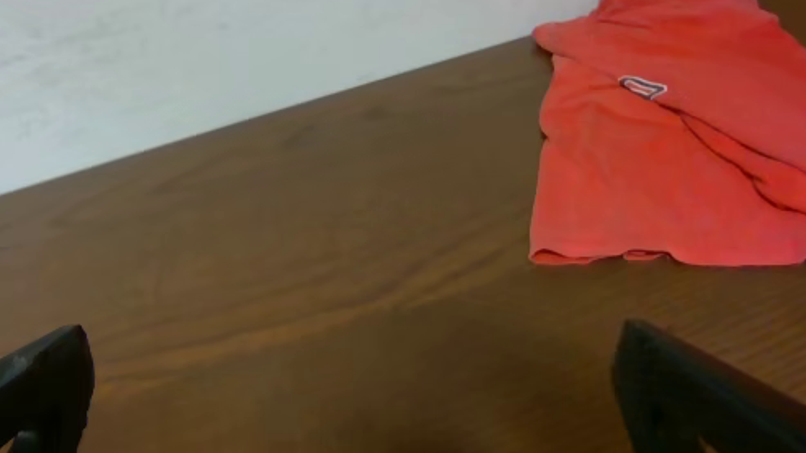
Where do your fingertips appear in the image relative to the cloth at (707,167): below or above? below
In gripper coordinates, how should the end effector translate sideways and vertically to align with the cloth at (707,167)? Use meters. right 0.243 m, then down 0.075 m
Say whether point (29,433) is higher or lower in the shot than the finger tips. lower
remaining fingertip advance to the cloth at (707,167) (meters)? 0.259 m
